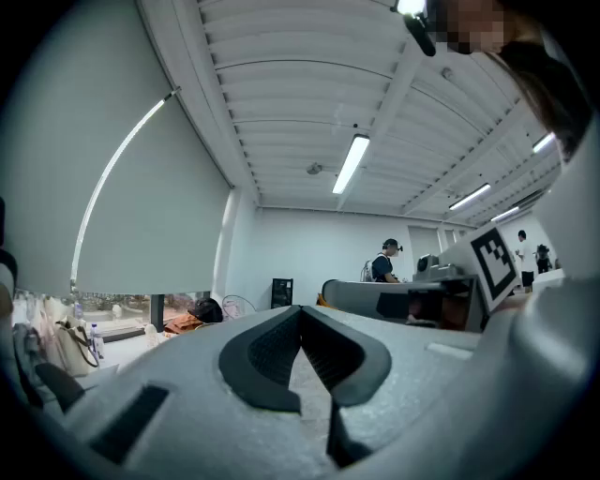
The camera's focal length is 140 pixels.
farther from camera: pixel column 269, row 176 or pixel column 231, row 257?
=> pixel column 269, row 176
Camera-to-pixel column 418, row 174 range, in meters? Leave out the unit.
=> 2.19
Estimate the camera's range to pixel column 236, row 202. Use meters. Leave out the unit.
=> 2.37
the depth at pixel column 424, row 182, in meters? Leave out the unit.
=> 2.35
Now find how far pixel column 306, row 182 is from pixel column 424, row 182. Use meters. Leave out the unit.
=> 2.57
Please report the distance between the lens and pixel column 378, row 298. Use meters. Leave out the unit.
=> 0.10
i need the depth for pixel column 306, row 182
Use meters. Leave out the unit.
=> 2.83
